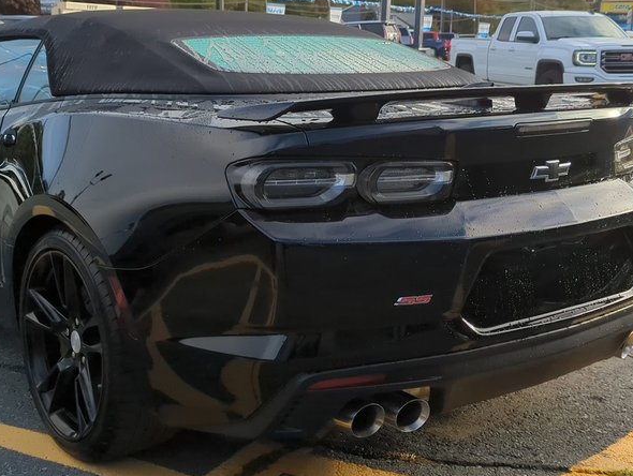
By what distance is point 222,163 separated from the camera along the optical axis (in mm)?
2315

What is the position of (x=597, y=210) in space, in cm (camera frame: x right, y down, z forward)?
(85, -8, 271)

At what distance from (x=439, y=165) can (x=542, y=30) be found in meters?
13.6

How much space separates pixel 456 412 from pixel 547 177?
1067 mm

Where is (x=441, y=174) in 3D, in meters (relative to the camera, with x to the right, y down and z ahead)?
(0.34, -0.17, 2.40)

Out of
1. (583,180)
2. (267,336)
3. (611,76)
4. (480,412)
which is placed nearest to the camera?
(267,336)

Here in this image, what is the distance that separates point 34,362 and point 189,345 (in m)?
0.98

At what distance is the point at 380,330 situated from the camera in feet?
7.63

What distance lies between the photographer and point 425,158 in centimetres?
237

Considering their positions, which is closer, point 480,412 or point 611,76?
point 480,412

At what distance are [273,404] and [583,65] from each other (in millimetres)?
13392

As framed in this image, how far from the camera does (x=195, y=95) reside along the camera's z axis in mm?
2910

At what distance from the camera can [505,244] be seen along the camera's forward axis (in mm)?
2446

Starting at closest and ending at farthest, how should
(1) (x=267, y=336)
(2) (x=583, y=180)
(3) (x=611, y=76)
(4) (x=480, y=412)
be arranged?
(1) (x=267, y=336)
(2) (x=583, y=180)
(4) (x=480, y=412)
(3) (x=611, y=76)

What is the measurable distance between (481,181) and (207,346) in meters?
0.89

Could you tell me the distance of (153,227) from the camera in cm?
242

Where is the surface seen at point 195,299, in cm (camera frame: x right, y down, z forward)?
(-33, 17, 237)

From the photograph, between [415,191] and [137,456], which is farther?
[137,456]

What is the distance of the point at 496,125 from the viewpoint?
249 cm

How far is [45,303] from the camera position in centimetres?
295

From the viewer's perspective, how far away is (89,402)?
2.79m

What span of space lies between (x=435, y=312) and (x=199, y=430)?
0.78m

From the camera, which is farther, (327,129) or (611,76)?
(611,76)
